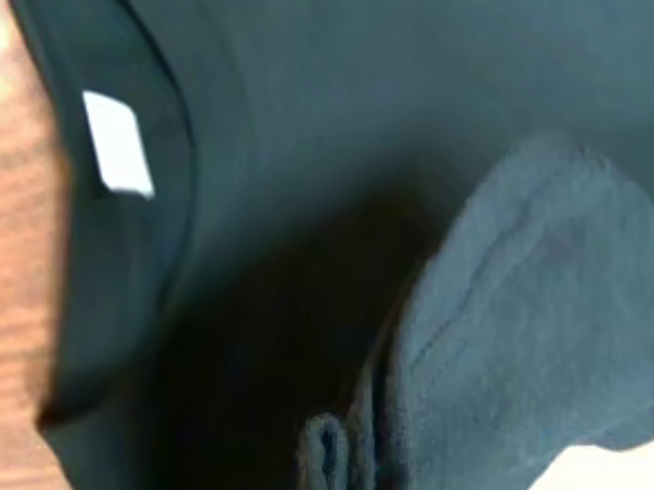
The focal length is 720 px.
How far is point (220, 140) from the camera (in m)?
0.237
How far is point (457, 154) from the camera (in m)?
0.256
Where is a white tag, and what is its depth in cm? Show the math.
Location: (123, 165)
Edge pixels: (107, 97), (129, 192)
Span in pixels = sqrt((129 - 107)^2 + (192 - 97)^2) = 98 px
True span ≈ 3.1 cm
Depth = focal length * true span / span in pixels = 720 * 3.1 / 98 = 22.8 cm
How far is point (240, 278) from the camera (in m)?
0.247
